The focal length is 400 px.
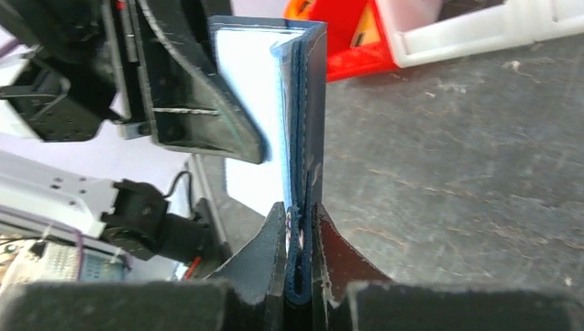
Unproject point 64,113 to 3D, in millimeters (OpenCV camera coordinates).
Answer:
(-181, -42, 320)

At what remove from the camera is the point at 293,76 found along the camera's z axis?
10.1cm

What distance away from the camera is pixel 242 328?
0.147 ft

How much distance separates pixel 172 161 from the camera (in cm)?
85.7

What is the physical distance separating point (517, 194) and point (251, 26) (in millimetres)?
190

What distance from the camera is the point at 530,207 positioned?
0.234 metres

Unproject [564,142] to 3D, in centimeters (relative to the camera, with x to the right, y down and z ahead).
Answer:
(16.6, -1.4, 23.4)

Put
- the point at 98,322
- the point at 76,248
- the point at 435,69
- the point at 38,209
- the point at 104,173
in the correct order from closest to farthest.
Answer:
1. the point at 98,322
2. the point at 435,69
3. the point at 38,209
4. the point at 104,173
5. the point at 76,248

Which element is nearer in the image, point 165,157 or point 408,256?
point 408,256

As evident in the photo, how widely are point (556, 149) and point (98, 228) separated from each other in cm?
48.2

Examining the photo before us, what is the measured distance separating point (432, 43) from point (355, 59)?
96 millimetres

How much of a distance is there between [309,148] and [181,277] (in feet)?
1.877

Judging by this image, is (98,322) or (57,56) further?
(57,56)

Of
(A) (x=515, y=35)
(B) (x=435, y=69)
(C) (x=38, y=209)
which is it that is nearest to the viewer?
(A) (x=515, y=35)

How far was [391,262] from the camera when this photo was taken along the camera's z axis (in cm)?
30.3

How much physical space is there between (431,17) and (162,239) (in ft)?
1.393

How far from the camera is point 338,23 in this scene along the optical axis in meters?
0.451

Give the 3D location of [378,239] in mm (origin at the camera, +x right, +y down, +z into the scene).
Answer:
(71, 61, 325)

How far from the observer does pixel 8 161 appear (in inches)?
18.16

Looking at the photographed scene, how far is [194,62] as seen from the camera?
20.9cm

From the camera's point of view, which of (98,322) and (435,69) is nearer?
(98,322)

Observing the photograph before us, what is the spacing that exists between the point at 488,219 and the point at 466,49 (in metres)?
0.127

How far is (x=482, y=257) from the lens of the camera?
246 millimetres
